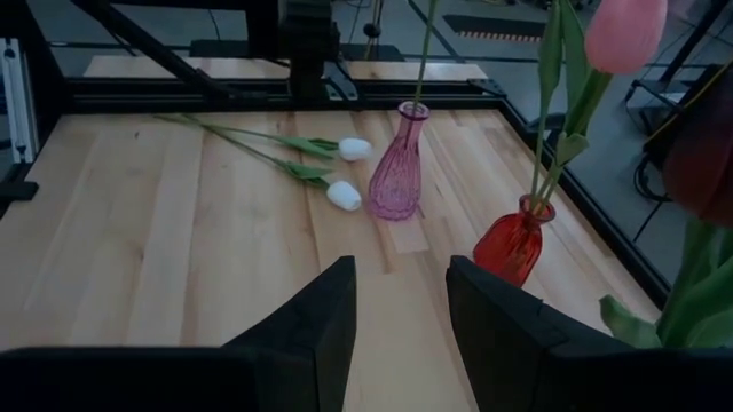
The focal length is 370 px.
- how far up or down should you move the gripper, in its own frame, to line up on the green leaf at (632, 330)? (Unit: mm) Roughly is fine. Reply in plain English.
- Around 27 mm down, I think.
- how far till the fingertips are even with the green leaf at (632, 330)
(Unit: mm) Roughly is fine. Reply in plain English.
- About 7 mm along the axis.
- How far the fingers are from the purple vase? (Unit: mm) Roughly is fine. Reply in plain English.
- About 351 mm straight-line.
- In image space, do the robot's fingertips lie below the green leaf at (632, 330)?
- No.
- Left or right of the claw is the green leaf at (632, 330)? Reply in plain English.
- right
